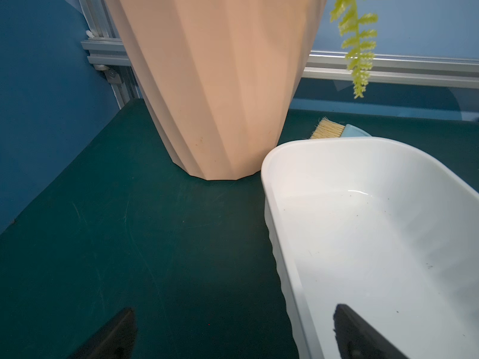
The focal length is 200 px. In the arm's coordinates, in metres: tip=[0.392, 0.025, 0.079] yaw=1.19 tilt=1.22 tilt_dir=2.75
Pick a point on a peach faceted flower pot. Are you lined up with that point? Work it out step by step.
Peach faceted flower pot: pixel (219, 55)
Where the gripper would land if lowered straight down: (234, 332)
Gap right in the image ~ -0.011 m
Gap up in the image ~ 0.130 m
Image right, in the arm's axes = (cos(yaw), sin(yaw)) = (cos(1.19), sin(1.19)) = (0.372, 0.928)
Image up, in the arm's axes = (-sin(yaw), cos(yaw)) = (-0.928, 0.372)
Move = gap right * image right + gap up * image up = -0.011 * (0.372, 0.928) + 0.130 * (-0.928, 0.372) = (-0.125, 0.038) m
Target = tip + move = (0.392, 0.025) + (-0.125, 0.038) = (0.267, 0.063) m
Length of the move = sqrt((-0.125)**2 + 0.038**2) = 0.131 m
Lined up (within 0.02 m)? 0.131 >= 0.02, so no
